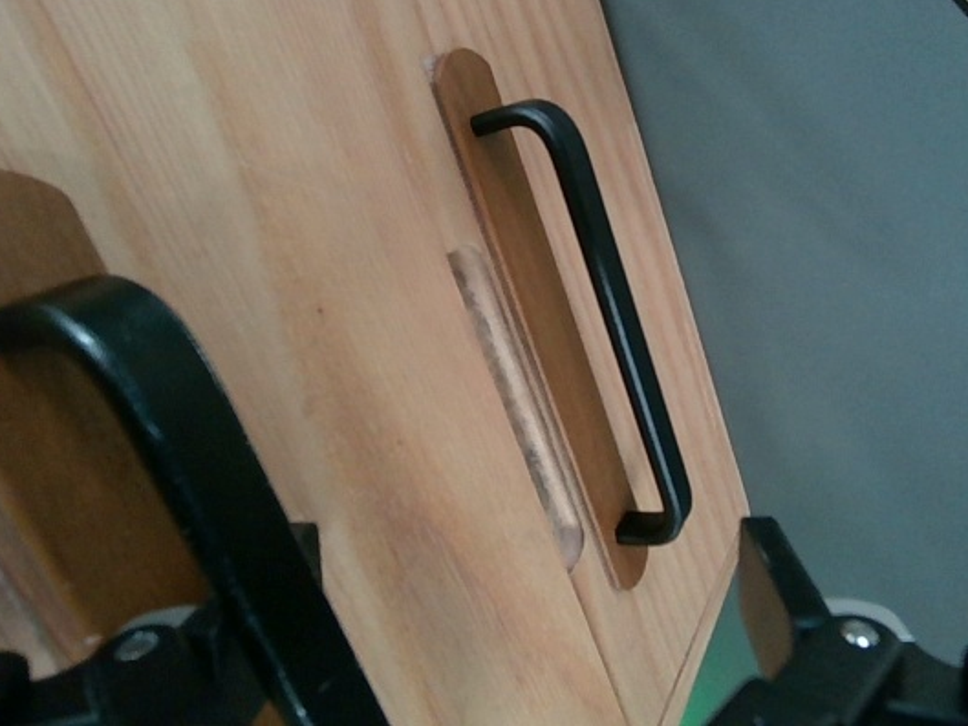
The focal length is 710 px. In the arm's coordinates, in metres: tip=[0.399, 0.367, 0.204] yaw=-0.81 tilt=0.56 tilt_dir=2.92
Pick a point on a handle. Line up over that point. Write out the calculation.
Handle: pixel (643, 529)
Going straight down, the gripper lands at: (766, 222)
Offset right in the picture ≈ -0.008 m
Offset up in the picture ≈ -0.084 m
Picture right, in the arm's axes = (cos(yaw), sin(yaw)) = (cos(-0.81), sin(-0.81)) = (0.689, -0.724)
Picture up, in the arm's axes = (-sin(yaw), cos(yaw)) = (0.724, 0.689)
Move = offset right * picture right + offset up * picture up = -0.008 * (0.689, -0.724) + (-0.084) * (0.724, 0.689) = (-0.066, -0.052) m
New position = tip + move = (0.399, 0.367) + (-0.066, -0.052) = (0.333, 0.315) m
Distance to move = sqrt((-0.066)^2 + (-0.052)^2) = 0.084 m
Lined up before moving (within 0.02 m)? 0.084 >= 0.02, so no
